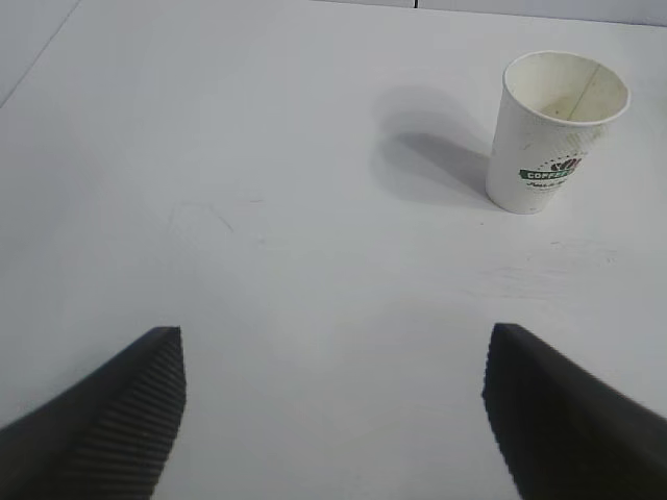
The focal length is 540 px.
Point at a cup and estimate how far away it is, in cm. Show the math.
Position in the image: (561, 101)
Endpoints: (486, 184), (590, 60)
Size in pixels = √((590 − 486)² + (184 − 60)²) = 162 px
Actual size ≈ 12.6 cm
Distance = focal length × actual size ÷ size in pixels = 540 × 12.6 ÷ 162 = 42.0 cm
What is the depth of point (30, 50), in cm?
58.5
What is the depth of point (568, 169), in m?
0.420
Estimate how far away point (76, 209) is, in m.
0.463
